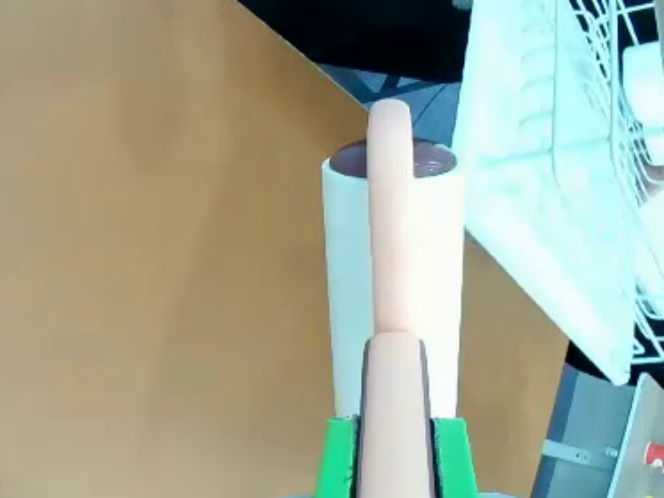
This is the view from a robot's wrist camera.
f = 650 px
Does the gap between the lens and the surface at <31, 18> exceed 20 cm?
Answer:
yep
camera to the surface at <111, 296> distance pls
Answer in a sentence.
Answer:
From the lens, the surface at <111, 296> is about 44.2 cm away.
Which one is closer up, the surface at <196, 436> or the surface at <550, 342>? Answer in a sentence.
Answer:
Of the surface at <196, 436> and the surface at <550, 342>, the shallower in depth is the surface at <196, 436>.
Find the depth of the surface at <575, 473>. Tell me briefly.
Answer:
The surface at <575, 473> sits 196.5 cm from the camera.
At what distance from the camera does the surface at <266, 463> appear? Tell me briefly.
Answer:
The depth at the surface at <266, 463> is 56.3 cm.
How far is the surface at <545, 427> from where the picture was taken? Answer in a sentence.
Answer:
The distance between the lens and the surface at <545, 427> is 104.4 cm.
